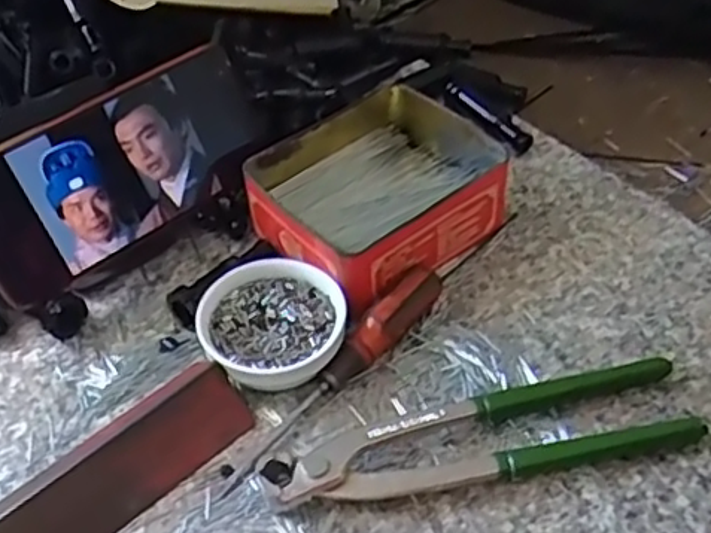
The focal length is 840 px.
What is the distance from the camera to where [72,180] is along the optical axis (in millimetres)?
434

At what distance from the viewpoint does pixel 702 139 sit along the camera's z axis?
0.583 meters

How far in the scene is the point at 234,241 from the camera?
491 millimetres

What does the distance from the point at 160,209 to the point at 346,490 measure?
0.632ft

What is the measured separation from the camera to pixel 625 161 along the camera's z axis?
570 millimetres

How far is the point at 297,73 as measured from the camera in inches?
21.33

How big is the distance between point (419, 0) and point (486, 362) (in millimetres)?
411

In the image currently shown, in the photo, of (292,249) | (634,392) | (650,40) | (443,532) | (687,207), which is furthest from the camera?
(650,40)

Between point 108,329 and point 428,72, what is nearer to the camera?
point 108,329

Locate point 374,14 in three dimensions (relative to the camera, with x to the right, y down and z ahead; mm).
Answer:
(16, -207, 696)

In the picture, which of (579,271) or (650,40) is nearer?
(579,271)

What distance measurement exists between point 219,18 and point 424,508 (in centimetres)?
33.9

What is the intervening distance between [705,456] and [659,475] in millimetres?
24

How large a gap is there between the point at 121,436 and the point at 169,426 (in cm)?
2.2

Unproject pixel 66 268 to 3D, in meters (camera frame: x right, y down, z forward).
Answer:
(-0.152, 0.001, 0.438)

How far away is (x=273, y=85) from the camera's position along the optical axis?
0.524 m

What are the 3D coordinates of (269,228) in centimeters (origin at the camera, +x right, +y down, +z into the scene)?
(-4.8, -2.1, 47.1)

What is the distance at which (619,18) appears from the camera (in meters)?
0.684

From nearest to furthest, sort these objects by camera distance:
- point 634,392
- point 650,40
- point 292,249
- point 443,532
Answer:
point 443,532, point 634,392, point 292,249, point 650,40

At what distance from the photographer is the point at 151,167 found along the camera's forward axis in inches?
17.97

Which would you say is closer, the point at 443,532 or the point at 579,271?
the point at 443,532

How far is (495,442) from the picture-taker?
1.285 feet

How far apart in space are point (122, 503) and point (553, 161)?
0.327m
